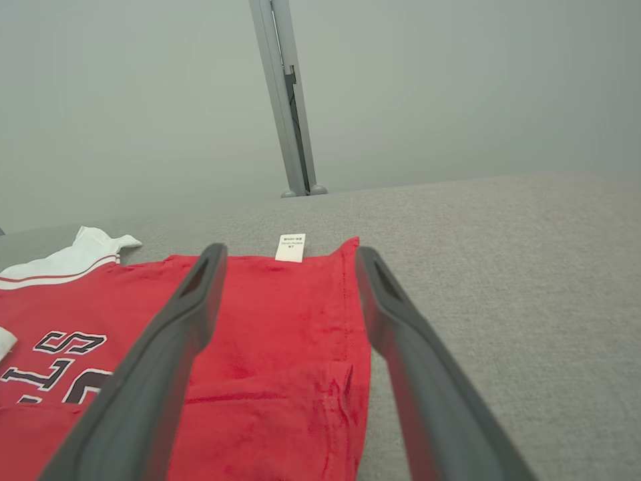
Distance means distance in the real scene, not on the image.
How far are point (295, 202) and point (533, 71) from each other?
1.656ft

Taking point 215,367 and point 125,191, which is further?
point 125,191

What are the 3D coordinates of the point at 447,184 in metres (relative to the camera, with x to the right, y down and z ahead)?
(0.162, -0.073, 0.434)

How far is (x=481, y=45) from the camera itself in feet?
1.891

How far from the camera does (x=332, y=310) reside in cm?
24.4

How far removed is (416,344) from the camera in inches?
2.90

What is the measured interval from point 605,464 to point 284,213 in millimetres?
343

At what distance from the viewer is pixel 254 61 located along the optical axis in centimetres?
61.0

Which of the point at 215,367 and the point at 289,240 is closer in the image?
the point at 215,367

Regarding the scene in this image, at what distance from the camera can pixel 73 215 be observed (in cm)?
86.4

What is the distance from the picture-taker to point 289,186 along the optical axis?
75.3 cm

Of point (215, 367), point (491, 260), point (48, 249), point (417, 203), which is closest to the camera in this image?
point (215, 367)

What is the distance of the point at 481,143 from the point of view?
0.672 m

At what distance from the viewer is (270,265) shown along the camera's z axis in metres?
0.295

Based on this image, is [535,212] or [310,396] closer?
[310,396]

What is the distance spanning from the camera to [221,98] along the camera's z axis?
0.652 metres

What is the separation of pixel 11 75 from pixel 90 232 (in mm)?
580

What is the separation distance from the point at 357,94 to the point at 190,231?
1.418 ft

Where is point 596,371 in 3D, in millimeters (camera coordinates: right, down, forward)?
(160, 76, 195)

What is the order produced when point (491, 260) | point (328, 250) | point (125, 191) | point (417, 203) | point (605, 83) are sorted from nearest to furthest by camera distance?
1. point (491, 260)
2. point (328, 250)
3. point (417, 203)
4. point (605, 83)
5. point (125, 191)

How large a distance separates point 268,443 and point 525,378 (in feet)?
0.497

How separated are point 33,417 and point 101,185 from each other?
0.757 metres

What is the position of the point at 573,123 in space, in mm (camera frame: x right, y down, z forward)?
(475, -221, 632)
